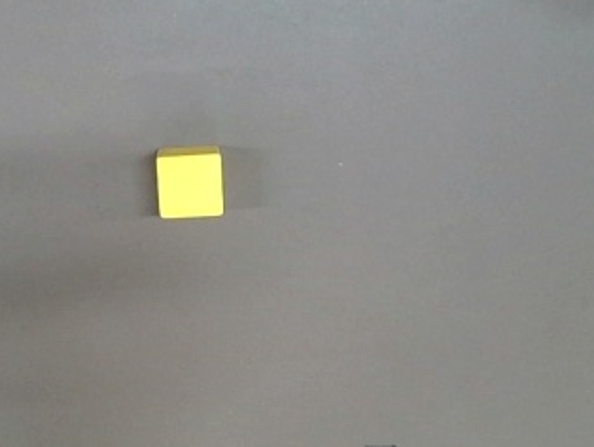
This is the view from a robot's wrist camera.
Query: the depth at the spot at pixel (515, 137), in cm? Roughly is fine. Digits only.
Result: 64
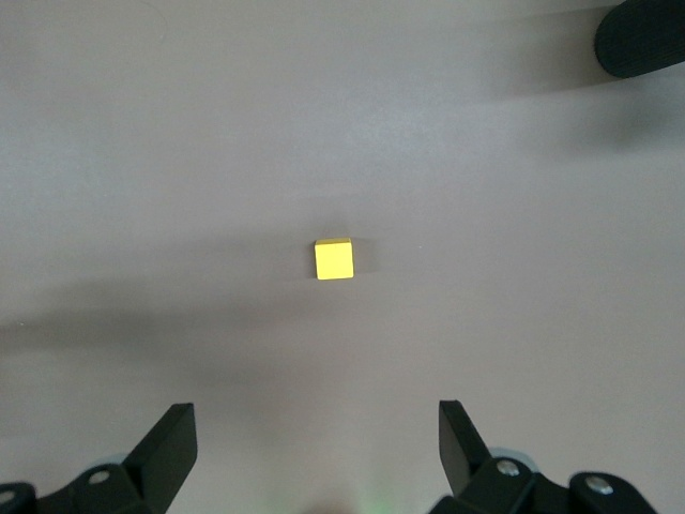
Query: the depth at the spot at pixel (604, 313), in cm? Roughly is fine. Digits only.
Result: 64
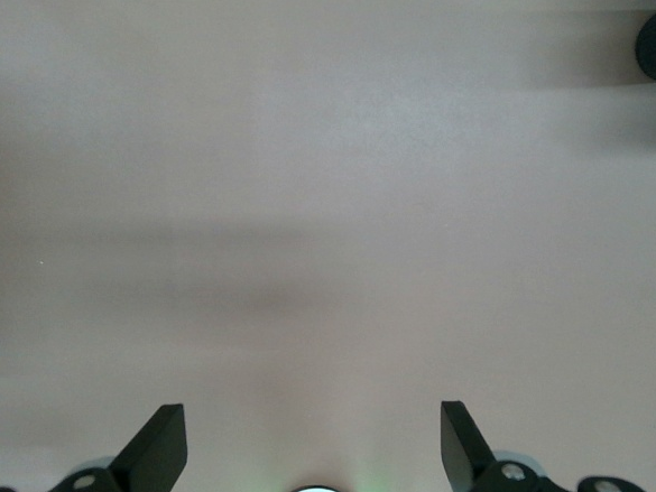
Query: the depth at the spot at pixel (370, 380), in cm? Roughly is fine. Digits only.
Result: 70
